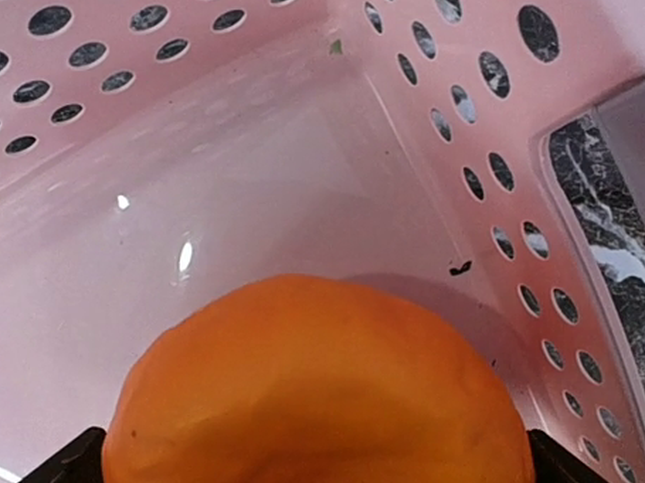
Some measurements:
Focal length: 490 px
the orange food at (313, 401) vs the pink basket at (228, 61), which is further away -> pink basket
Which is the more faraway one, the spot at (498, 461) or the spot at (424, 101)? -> spot at (424, 101)
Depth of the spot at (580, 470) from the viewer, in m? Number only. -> 0.075
